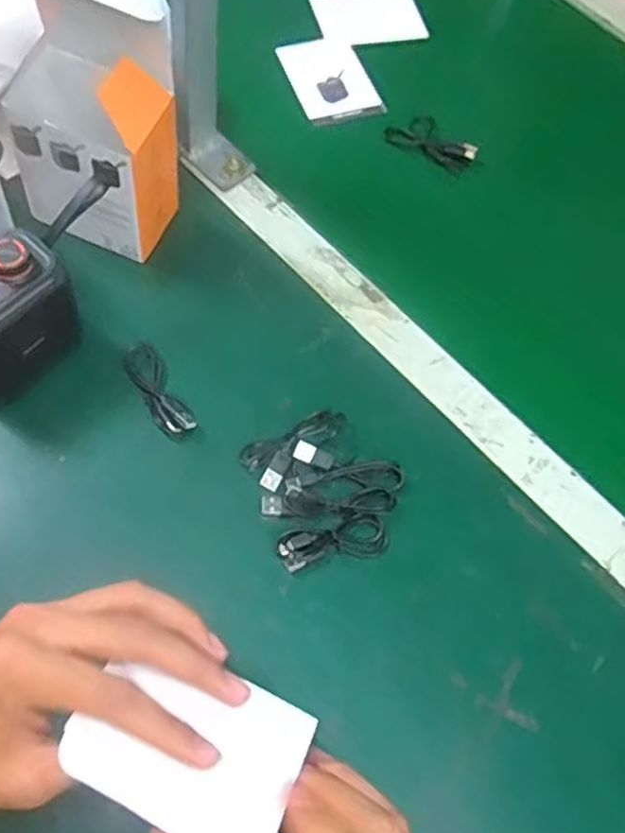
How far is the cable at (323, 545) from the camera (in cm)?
48.3
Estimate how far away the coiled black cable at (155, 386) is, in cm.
51.8
